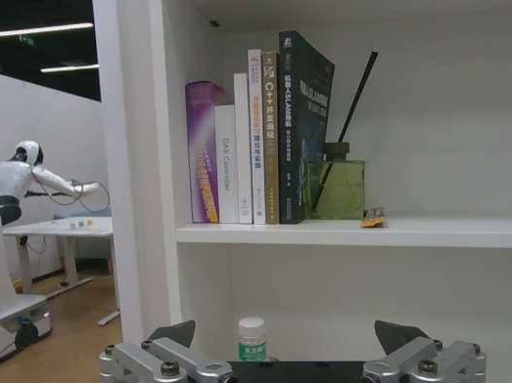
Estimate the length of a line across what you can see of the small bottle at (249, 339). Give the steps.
True size: about 3.7 cm
Edges: (239, 339), (264, 339)
Size in the image = 264 - 239 = 25 px
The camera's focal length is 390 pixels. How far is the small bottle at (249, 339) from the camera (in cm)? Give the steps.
Distance = focal length * true size / size in the image = 390 * 3.7 / 25 = 57.7 cm
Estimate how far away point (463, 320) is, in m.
0.704
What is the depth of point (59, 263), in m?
4.350
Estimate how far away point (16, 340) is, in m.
2.485
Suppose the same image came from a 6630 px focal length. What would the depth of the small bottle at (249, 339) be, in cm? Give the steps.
Distance = focal length * true size / size in the image = 6630 * 3.7 / 25 = 981.2 cm
